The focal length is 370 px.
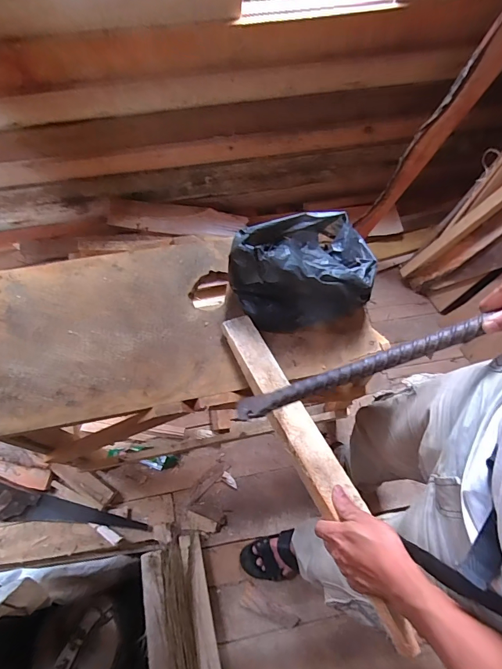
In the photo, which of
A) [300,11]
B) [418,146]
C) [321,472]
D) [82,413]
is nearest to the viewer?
[321,472]

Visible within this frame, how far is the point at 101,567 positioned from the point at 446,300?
4.497 ft

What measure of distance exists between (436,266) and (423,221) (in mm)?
257

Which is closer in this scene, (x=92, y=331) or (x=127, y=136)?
(x=92, y=331)

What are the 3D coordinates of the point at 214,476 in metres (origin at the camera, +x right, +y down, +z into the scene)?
(-0.113, 0.433, 1.129)

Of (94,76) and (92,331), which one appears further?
(94,76)

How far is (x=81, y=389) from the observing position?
0.58 m

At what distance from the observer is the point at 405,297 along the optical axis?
1.37 metres

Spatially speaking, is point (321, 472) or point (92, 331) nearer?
point (321, 472)

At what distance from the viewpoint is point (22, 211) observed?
1.20m

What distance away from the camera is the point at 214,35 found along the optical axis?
0.83 metres

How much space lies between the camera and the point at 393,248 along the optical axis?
1422 millimetres

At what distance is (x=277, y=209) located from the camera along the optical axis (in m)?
1.45

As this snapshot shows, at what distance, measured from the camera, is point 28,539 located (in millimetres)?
1023

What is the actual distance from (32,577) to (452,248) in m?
1.47

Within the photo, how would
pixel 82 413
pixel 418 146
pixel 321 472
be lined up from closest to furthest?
pixel 321 472, pixel 82 413, pixel 418 146

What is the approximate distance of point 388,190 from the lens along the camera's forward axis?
111.1 centimetres

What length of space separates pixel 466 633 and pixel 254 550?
0.82 meters

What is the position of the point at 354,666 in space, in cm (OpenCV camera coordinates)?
(28.3, 90.8, 101.7)

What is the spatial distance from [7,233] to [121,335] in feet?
3.03

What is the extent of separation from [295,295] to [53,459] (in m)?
0.58

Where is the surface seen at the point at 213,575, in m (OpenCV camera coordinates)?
(-0.106, 0.681, 1.045)

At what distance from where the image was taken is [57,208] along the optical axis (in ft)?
4.01
